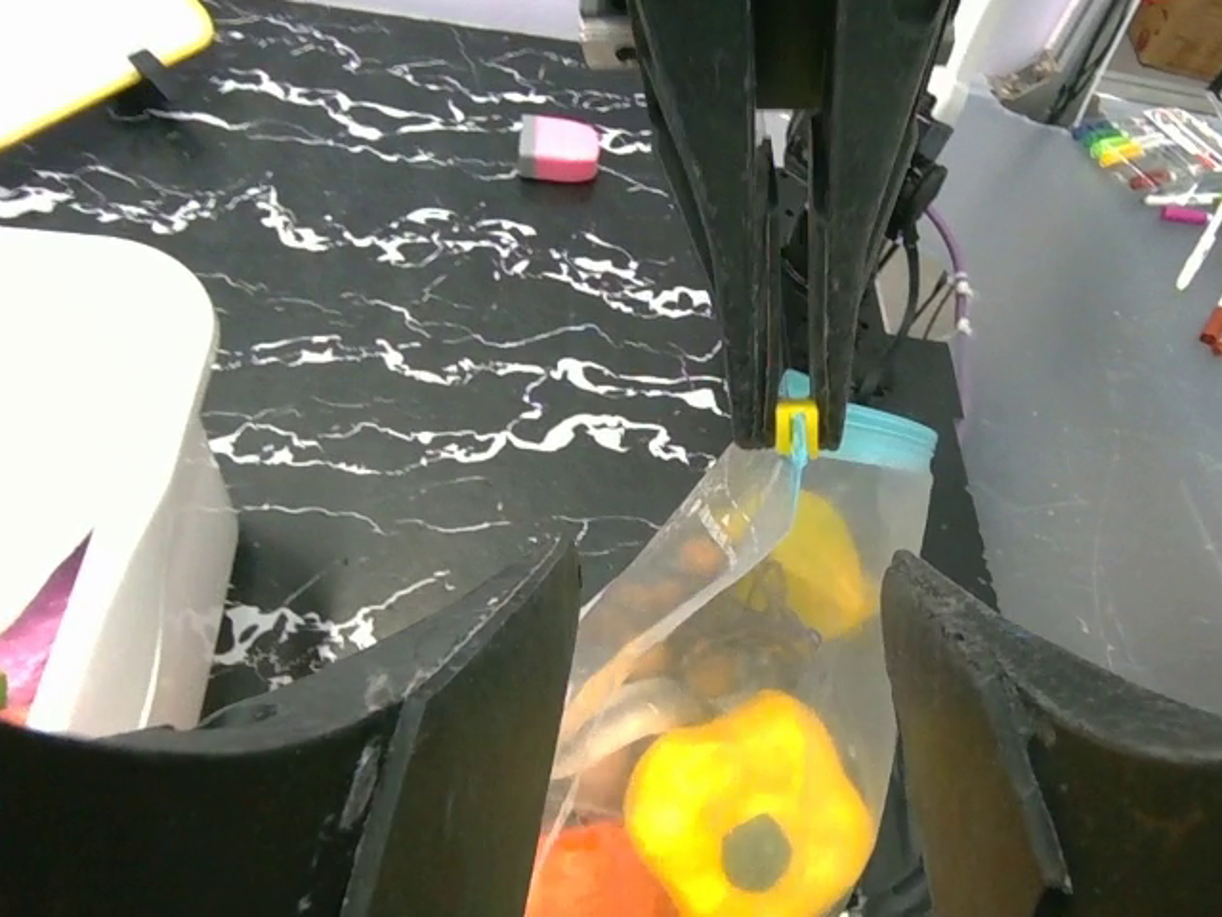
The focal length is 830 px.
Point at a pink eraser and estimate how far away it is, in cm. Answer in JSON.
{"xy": [558, 153], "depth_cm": 54.8}
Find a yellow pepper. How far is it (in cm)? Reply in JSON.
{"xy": [749, 820], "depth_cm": 24.4}
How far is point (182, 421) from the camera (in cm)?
25.9
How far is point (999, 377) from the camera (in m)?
0.556
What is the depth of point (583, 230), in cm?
54.4
